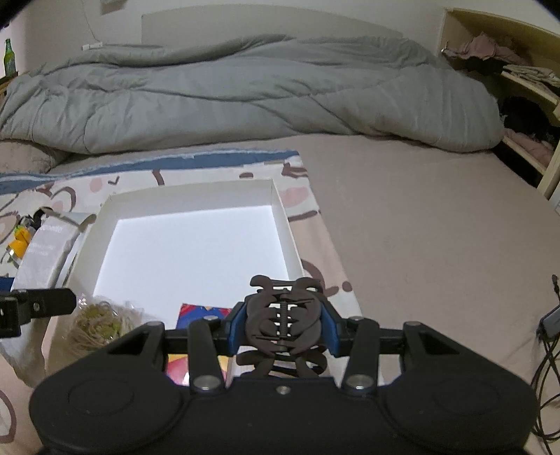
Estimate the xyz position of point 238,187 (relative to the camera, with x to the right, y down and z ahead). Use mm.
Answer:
(-74, -87, 396)

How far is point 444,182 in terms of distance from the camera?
557 mm

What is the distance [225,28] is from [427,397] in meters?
1.21

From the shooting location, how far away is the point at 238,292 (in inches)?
12.00

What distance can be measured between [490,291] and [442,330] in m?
0.14

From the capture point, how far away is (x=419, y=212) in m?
0.46

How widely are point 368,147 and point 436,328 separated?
1.691ft

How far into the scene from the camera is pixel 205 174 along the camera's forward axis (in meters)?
0.46

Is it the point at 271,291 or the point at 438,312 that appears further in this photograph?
the point at 438,312

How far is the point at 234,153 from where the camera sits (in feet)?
1.76

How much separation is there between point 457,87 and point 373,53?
13.57 inches

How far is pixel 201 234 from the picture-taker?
1.204 ft

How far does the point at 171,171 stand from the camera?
0.45 m

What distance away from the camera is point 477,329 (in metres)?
0.28

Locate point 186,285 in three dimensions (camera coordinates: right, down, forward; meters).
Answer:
(-0.123, 0.052, 0.304)

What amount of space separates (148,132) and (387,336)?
2.203 ft

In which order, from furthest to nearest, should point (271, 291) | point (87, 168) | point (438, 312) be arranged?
point (87, 168) > point (438, 312) > point (271, 291)

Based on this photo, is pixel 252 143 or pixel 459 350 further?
pixel 252 143

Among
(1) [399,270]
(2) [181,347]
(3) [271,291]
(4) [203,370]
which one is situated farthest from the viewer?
(1) [399,270]

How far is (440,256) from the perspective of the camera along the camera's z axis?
38.2 cm

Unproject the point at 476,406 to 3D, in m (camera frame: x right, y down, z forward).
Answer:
(0.043, 0.037, 0.038)

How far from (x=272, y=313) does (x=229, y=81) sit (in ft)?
2.14

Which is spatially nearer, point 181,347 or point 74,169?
point 181,347
